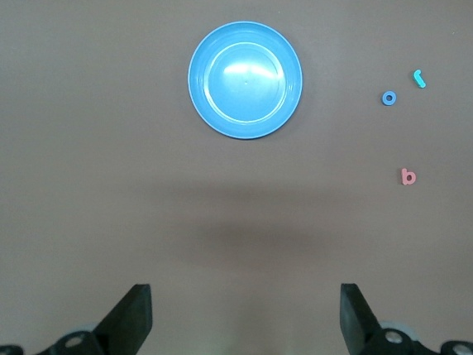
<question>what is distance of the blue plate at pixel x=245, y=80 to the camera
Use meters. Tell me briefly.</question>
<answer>The blue plate at pixel x=245, y=80 is at a depth of 0.570 meters.</answer>
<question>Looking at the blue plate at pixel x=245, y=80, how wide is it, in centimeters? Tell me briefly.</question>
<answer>The estimated width of the blue plate at pixel x=245, y=80 is 19.7 centimeters.</answer>
